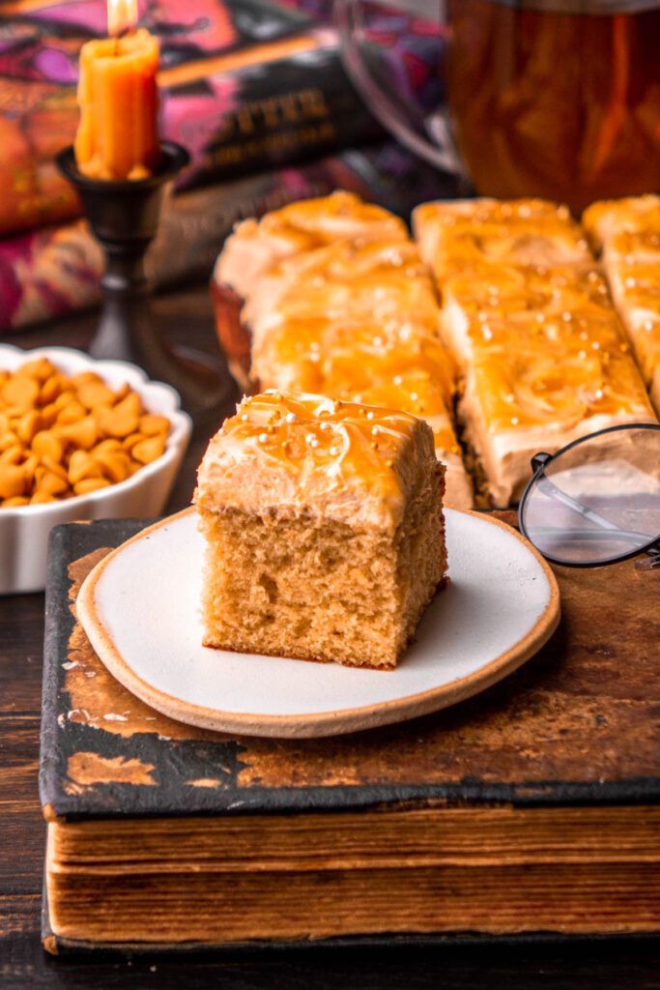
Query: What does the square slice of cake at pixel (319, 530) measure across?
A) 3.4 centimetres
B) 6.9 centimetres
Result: B
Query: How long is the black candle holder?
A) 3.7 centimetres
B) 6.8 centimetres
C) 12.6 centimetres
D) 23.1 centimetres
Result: C
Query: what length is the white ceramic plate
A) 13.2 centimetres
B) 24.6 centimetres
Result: A
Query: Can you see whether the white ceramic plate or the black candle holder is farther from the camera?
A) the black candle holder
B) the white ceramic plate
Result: A
